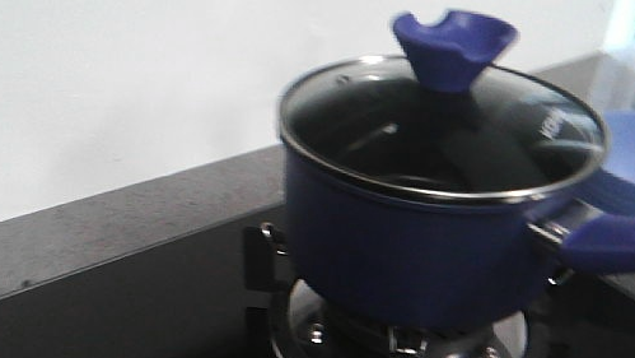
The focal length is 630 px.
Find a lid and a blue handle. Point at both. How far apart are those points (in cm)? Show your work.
Lid: at (524, 136), depth ≈ 29.5 cm
Blue handle: at (448, 54), depth ≈ 28.4 cm
Offset in the image plane ≈ 5.2 cm
Depth offset = 29.5 − 28.4 = 1.1 cm
Straight-line distance = √(offset in the image plane² + depth offset²) = √(5.2² + 1.1²) = 5.3 cm
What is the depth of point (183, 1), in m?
0.490
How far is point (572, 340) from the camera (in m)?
0.401
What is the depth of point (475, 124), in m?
0.299
